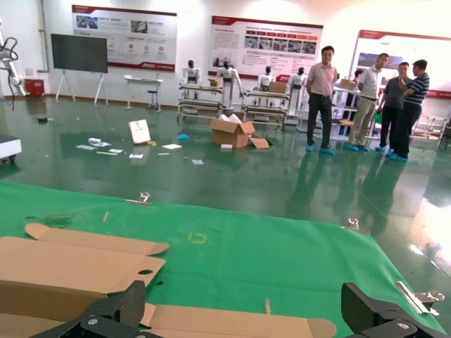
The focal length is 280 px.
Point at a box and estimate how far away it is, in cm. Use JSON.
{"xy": [226, 133], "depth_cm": 427.8}
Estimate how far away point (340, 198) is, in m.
2.902
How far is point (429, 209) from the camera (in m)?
2.830
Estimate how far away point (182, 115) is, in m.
6.120
